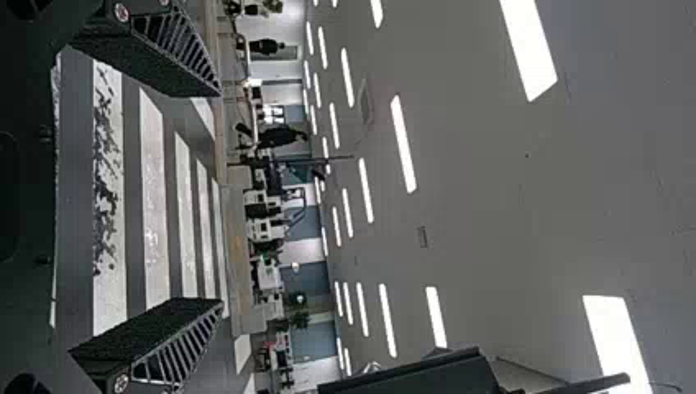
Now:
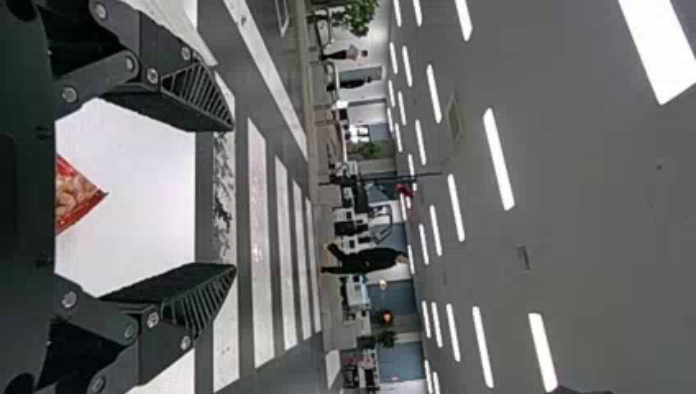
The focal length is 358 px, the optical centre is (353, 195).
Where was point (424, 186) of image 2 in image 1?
[337, 169]
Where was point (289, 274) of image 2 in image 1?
[192, 260]
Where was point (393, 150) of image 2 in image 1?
[308, 132]
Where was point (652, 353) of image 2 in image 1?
[517, 314]
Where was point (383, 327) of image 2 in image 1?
[296, 309]
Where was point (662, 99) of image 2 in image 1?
[530, 97]
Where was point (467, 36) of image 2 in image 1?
[378, 23]
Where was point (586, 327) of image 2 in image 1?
[471, 296]
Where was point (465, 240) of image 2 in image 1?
[374, 222]
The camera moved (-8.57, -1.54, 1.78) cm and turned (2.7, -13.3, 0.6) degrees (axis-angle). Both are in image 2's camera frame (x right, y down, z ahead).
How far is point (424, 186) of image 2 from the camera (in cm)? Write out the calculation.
Match in image 1: (337, 169)
Lens distortion: small
Without the rotation = (337, 169) rotated by (-2.7, 13.3, -0.6) degrees = (421, 185)
Parallax in x = 421 - 424 = -3 px, too small to triangulate
Depth by eye ~ 956.4 cm
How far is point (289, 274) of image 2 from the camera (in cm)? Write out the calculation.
Match in image 1: (192, 260)
Lens distortion: small
Without the rotation = (192, 260) rotated by (-2.7, 13.3, -0.6) degrees = (284, 274)
Parallax in x = 284 - 289 = -5 px, too small to triangulate
Depth by eye ~ 434.9 cm
